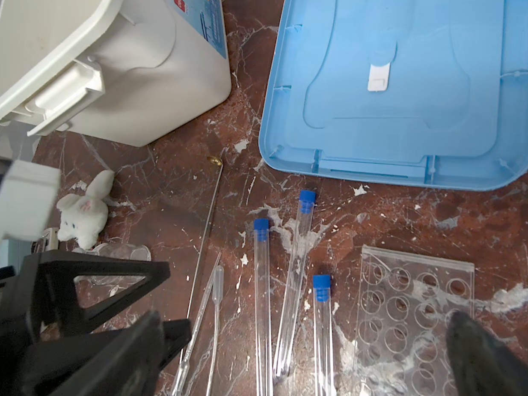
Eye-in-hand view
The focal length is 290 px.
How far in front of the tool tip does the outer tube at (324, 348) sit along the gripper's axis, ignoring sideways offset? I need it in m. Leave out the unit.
0.094

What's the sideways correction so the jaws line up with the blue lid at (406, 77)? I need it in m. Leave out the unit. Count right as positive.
+0.104

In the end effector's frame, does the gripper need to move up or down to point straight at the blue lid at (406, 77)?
up

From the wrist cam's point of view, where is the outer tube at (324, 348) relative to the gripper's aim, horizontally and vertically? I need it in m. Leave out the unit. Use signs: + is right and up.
+0.023, -0.165

